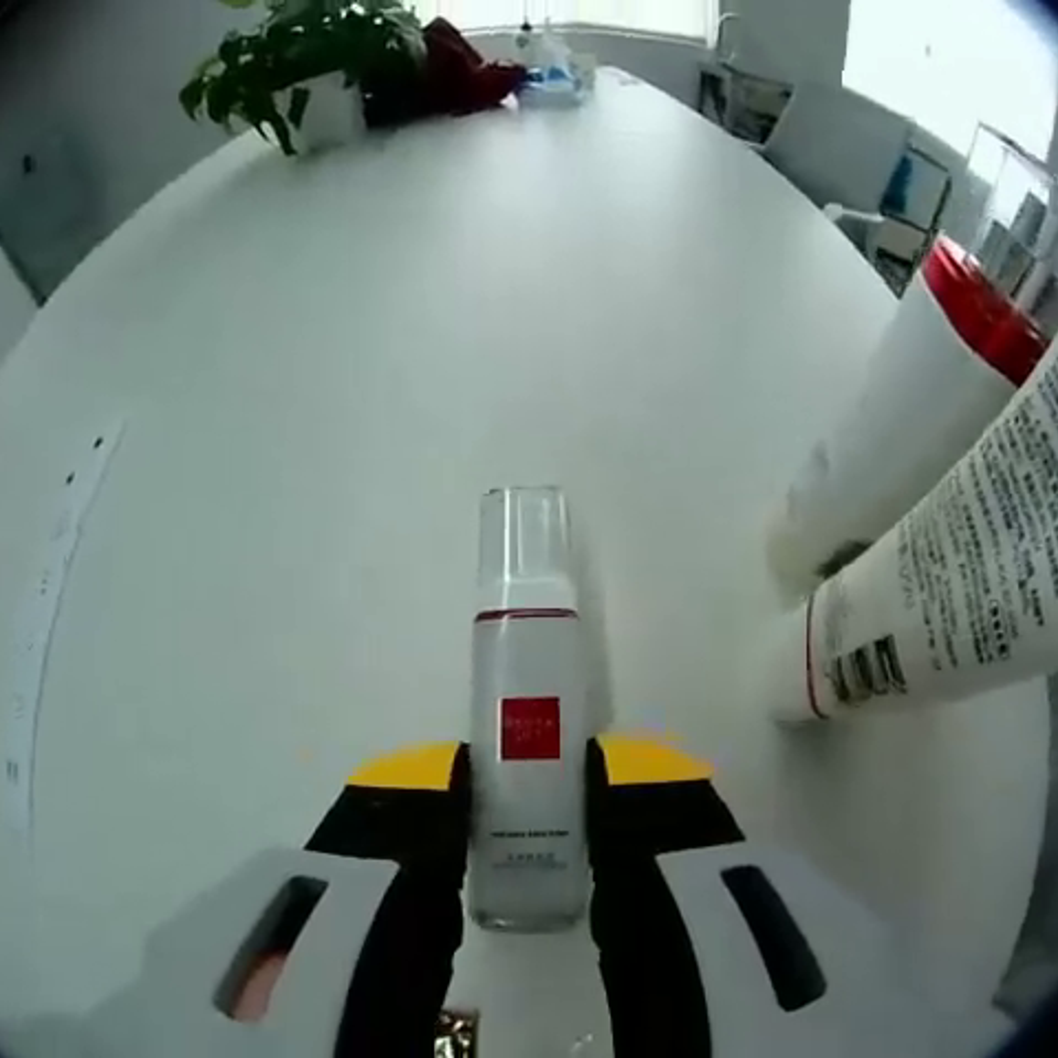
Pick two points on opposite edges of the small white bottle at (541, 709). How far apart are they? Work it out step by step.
Physical span ~ 2.7 cm
Edges: (472, 709), (585, 709)
Span in pixels = 585 - 472 = 113 px
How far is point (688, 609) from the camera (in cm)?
15.6
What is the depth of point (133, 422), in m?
0.235
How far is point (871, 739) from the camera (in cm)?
12.3
